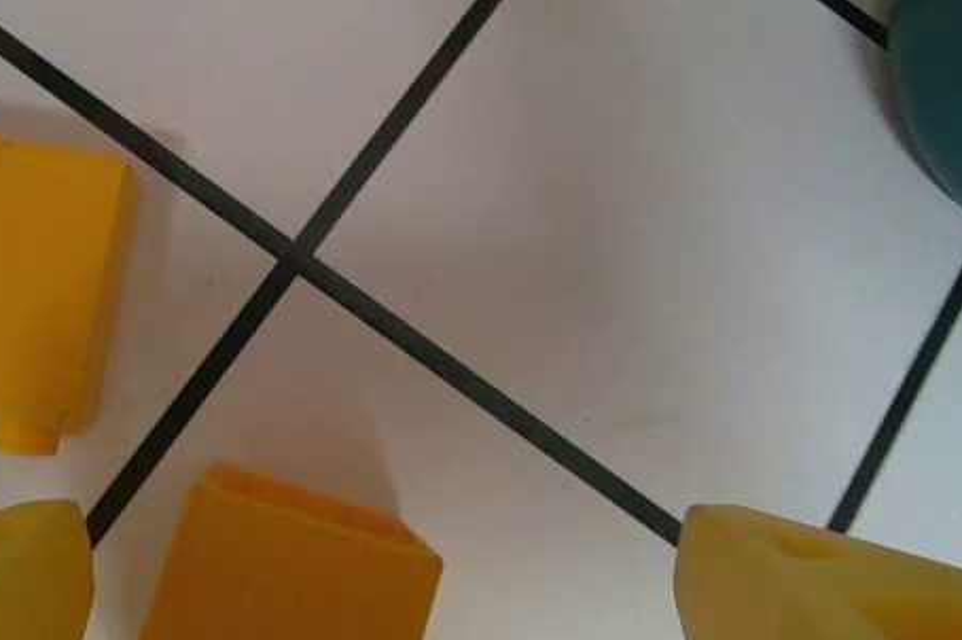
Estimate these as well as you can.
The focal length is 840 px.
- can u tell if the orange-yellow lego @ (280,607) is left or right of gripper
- My answer: left.
